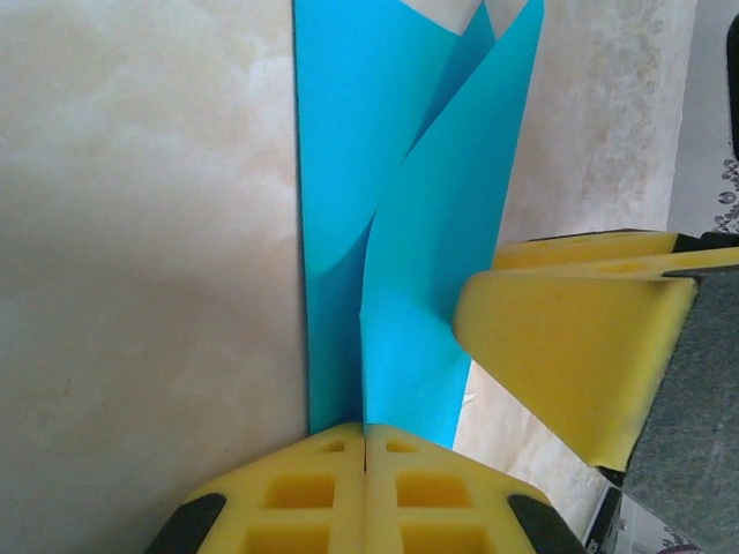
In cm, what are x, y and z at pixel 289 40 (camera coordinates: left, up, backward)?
(1.2, 3.8, -7.2)

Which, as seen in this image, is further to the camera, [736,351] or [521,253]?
[521,253]

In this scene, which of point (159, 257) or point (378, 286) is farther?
point (378, 286)

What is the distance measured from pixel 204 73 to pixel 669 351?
0.08 meters

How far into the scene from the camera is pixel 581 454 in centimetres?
7.5

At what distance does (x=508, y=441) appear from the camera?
0.590 feet

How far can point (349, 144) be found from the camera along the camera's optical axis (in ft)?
0.27

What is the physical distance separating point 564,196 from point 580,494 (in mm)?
228

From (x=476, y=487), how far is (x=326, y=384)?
1.31 inches

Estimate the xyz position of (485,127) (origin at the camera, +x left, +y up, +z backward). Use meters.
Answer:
(-0.029, 0.035, -0.105)

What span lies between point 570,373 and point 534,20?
0.281 feet

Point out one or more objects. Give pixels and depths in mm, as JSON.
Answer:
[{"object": "paper", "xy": [348, 173], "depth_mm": 84}]

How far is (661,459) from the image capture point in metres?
0.07

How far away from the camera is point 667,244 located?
0.12 meters

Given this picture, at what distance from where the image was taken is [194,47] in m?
0.06

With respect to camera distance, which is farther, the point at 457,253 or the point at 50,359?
the point at 457,253

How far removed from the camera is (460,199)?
104 mm

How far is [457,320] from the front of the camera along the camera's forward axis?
0.324 feet
